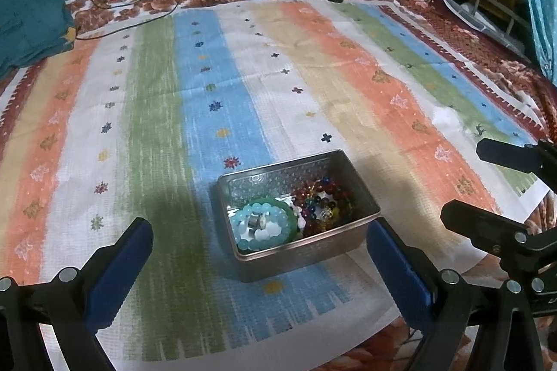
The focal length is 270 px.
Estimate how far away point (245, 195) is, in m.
0.294
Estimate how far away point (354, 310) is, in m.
0.195
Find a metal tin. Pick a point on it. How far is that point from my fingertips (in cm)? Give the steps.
Where the fingertips would meet: pixel (258, 216), depth ~ 13.1 cm
Metal tin: pixel (275, 181), depth ~ 29.4 cm
Ahead = object depth - fingertip depth = 29.4 - 13.1 = 16.3 cm
Right of the fingertips ~ 1.8 cm
Down from the fingertips ~ 0.3 cm
Total distance = sqrt(ahead**2 + right**2 + down**2) = sqrt(16.3**2 + 1.8**2 + 0.3**2) = 16.4 cm
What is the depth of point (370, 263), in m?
0.241
